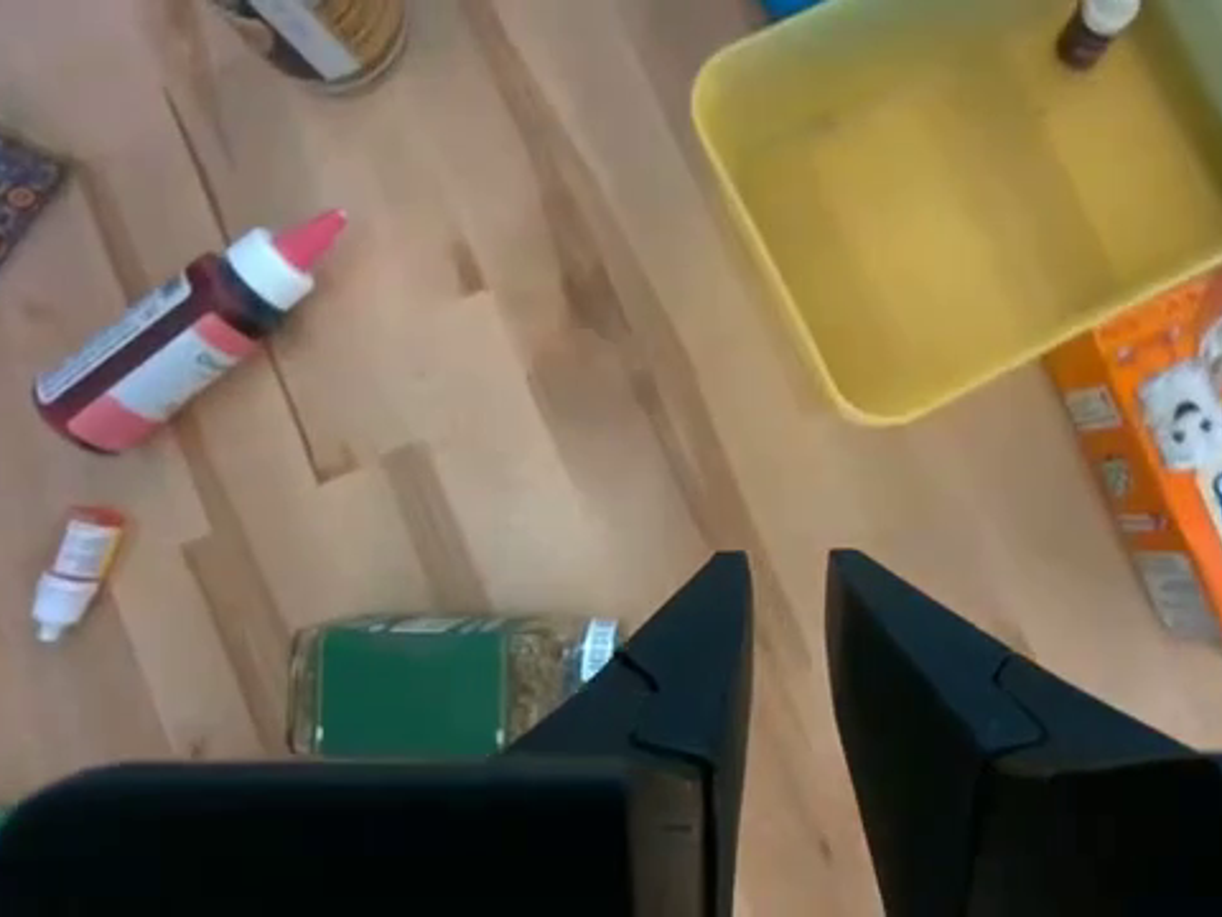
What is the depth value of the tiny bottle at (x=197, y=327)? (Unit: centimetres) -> The depth is 28.0 centimetres.
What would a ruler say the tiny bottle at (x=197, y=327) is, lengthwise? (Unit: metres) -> 0.119 metres end to end.
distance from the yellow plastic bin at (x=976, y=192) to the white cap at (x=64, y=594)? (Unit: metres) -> They're about 0.362 metres apart.
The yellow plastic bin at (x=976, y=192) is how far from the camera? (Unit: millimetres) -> The depth is 312 millimetres.
